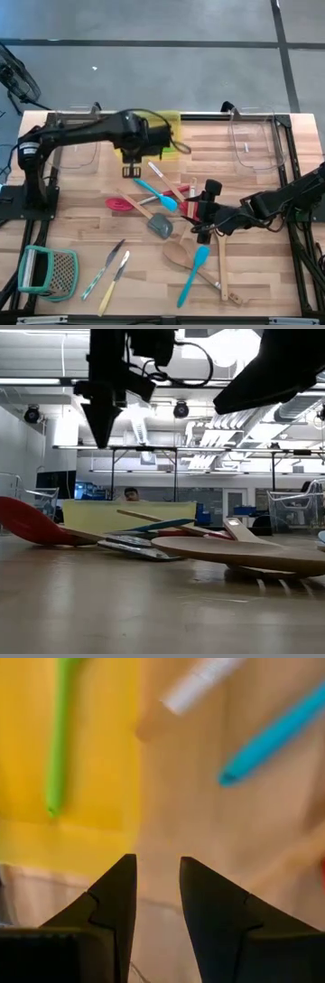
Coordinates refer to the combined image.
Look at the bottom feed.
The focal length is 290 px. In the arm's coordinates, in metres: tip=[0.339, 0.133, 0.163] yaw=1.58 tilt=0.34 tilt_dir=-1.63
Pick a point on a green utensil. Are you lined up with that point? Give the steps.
Green utensil: at (58, 734)
Spot straight below the gripper: (208, 790)
Offset right in the picture ≈ -0.131 m
Offset up in the picture ≈ 0.046 m
Picture right, in the arm's axes = (cos(yaw), sin(yaw)) = (cos(1.58), sin(1.58)) = (-0.009, 1.000)
Picture up, in the arm's axes = (-sin(yaw), cos(yaw)) = (-1.000, -0.009)
Move = offset right × picture right + offset up × picture up = -0.131 × (-0.009, 1.000) + 0.046 × (-1.000, -0.009) = (-0.045, -0.131) m
New position = tip + move = (0.339, 0.133) + (-0.045, -0.131) = (0.294, 0.002) m
Distance to move = √((-0.045)² + (-0.131)²) = 0.139 m
Lined up (within 0.02 m)? 0.139 ≥ 0.02, so no
